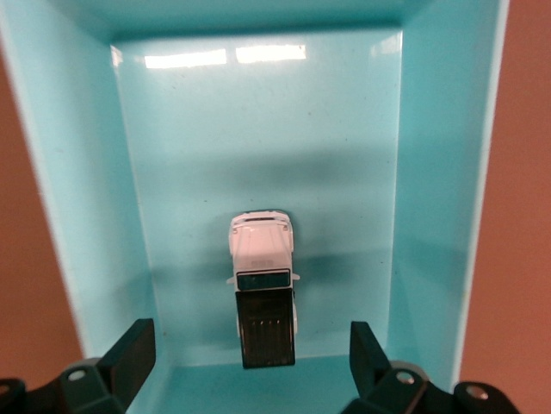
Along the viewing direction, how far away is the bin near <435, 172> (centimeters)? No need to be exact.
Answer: 22 cm
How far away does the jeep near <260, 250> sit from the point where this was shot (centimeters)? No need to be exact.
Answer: 26 cm
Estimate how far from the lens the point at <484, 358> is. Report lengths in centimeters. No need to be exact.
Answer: 34 cm
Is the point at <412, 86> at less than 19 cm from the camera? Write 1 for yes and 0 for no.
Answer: 0
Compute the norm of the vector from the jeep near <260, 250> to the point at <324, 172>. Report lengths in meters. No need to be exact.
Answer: 0.08 m
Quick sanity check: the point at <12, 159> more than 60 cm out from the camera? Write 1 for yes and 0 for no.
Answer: 0
